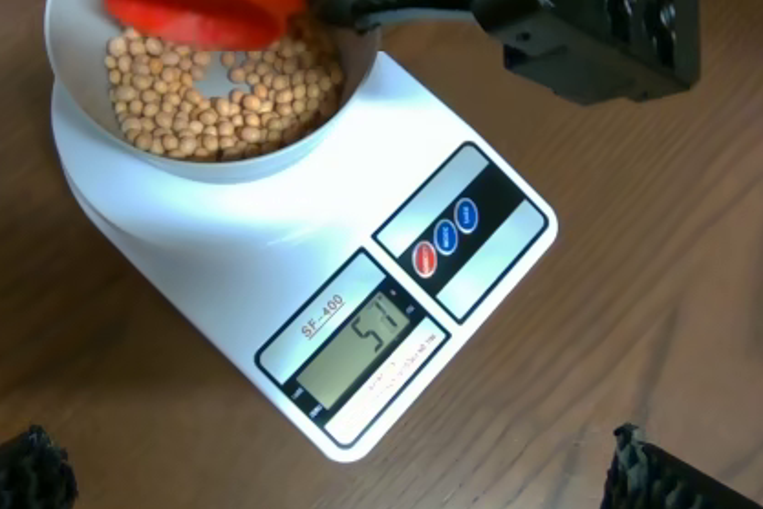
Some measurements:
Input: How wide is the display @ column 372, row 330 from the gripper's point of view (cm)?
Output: Approx. 1.9 centimeters.
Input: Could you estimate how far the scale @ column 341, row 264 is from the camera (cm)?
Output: Approx. 25.7 centimeters.
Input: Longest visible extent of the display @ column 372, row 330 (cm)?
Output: Approx. 5.1 centimeters.
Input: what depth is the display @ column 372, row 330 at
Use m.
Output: Approx. 0.255 meters.
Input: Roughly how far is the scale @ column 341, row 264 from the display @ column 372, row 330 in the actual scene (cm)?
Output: Approx. 3.1 centimeters.
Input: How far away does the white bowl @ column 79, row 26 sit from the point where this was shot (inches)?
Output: Approx. 8.7 inches.
